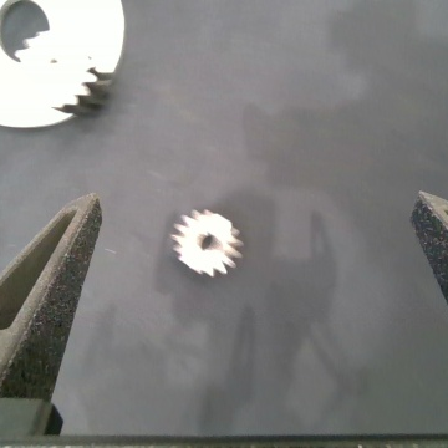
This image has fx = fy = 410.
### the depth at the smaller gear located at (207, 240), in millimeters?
I'd estimate 283 mm.

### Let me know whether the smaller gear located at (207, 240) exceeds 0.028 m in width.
yes

